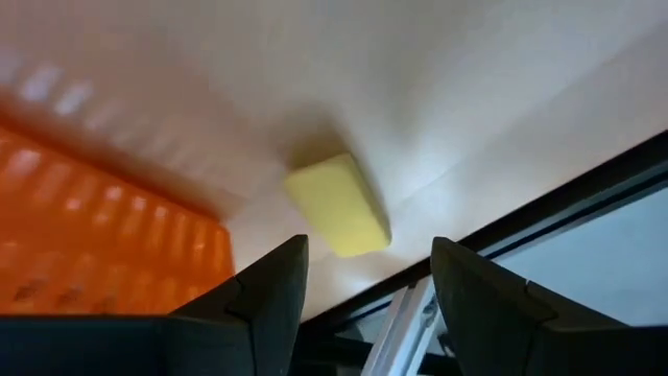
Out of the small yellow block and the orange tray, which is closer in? orange tray
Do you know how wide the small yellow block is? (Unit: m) 0.024
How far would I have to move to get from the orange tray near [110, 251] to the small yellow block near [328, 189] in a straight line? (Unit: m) 0.064
